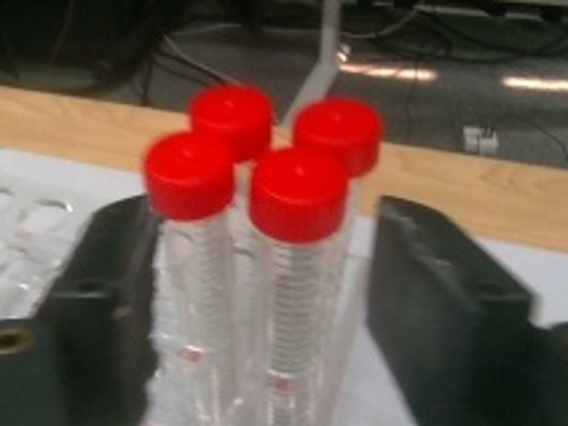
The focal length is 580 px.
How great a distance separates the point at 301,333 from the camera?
14.5cm

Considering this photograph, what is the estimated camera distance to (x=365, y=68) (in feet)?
5.66

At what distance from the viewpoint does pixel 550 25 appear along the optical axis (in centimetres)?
192.0

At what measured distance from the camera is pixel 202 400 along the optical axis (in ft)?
0.49

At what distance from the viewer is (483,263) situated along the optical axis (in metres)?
0.08

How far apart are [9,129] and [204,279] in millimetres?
323

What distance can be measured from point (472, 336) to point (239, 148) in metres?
0.08

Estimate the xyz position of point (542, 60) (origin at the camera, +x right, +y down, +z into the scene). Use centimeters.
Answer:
(72.1, -43.3, 175.5)

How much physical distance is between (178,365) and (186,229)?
4.7 centimetres

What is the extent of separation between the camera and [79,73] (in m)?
1.54

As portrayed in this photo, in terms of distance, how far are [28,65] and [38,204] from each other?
1446 millimetres

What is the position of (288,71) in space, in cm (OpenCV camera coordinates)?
(0.6, -41.8, 172.9)

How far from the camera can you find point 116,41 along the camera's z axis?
1.57 m

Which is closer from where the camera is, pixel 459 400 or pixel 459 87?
pixel 459 400

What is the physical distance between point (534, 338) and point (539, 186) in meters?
0.31

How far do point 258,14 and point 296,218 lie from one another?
155.3 centimetres

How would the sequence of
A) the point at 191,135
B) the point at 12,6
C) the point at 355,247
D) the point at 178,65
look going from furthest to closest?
the point at 178,65 → the point at 12,6 → the point at 355,247 → the point at 191,135

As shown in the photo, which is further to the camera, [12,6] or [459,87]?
[459,87]

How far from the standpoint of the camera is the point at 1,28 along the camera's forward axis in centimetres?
137.6

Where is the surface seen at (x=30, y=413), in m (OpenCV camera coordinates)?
(-0.025, 0.020, 0.054)

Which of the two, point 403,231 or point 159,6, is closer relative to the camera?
point 403,231

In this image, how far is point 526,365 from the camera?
7.6 centimetres

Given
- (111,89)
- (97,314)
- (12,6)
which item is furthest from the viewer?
(111,89)
